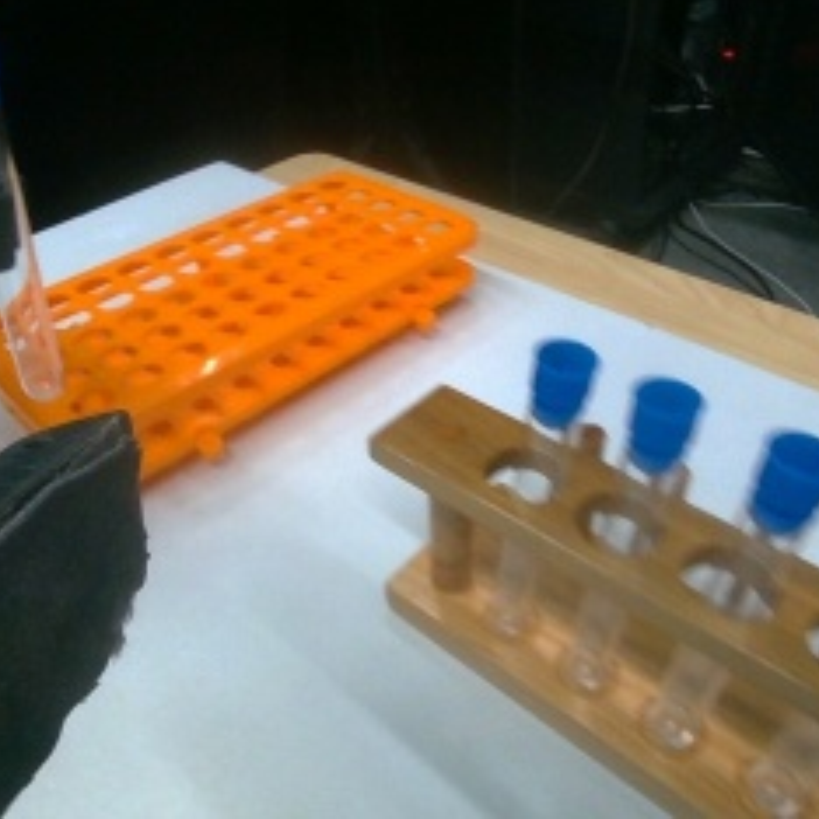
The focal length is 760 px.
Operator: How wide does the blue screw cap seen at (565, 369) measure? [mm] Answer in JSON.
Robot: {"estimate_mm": 14}
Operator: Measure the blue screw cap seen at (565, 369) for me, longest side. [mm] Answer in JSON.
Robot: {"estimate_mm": 21}
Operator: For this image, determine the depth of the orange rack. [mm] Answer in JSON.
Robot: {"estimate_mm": 348}
